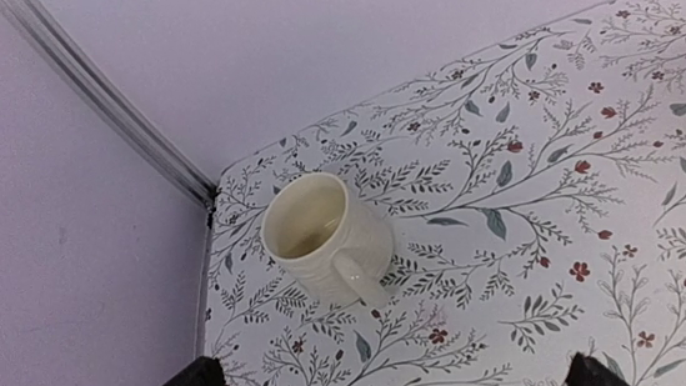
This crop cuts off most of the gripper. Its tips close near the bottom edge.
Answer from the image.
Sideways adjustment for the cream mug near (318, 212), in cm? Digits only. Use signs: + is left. 7.5
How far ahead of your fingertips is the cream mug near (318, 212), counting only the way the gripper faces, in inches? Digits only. 11.4
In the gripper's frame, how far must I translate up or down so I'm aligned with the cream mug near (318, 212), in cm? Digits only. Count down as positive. 12.7
